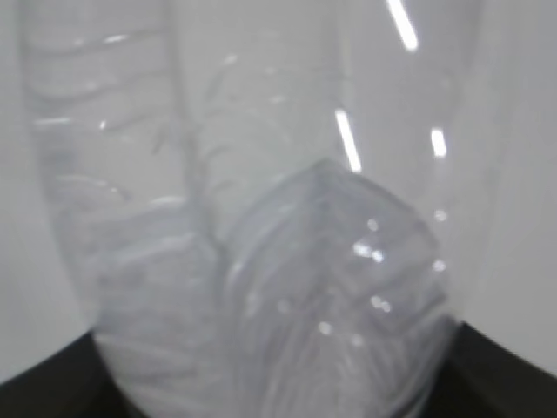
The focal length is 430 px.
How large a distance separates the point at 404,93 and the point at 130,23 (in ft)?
0.609

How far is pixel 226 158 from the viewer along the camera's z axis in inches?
10.23

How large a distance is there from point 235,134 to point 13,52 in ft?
0.461

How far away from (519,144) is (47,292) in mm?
319

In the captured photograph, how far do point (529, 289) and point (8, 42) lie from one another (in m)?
0.344

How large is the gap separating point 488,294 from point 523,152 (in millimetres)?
90

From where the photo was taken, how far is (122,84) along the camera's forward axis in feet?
0.885

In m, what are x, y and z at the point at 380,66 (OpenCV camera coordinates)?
(0.064, -0.081, 0.273)

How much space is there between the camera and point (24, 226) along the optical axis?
0.271 m

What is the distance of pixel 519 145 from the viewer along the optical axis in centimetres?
26.4

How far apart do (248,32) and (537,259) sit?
0.228 meters

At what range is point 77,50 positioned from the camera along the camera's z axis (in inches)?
10.52

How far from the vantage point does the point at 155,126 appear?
266 millimetres

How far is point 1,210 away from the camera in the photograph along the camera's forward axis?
0.255 m

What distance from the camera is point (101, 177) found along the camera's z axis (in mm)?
259

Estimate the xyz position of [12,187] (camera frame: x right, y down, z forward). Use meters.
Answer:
(-0.163, -0.003, 0.262)

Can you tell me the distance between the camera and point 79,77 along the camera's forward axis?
0.872 ft

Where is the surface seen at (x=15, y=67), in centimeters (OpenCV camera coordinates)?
(-16.0, -7.6, 25.9)
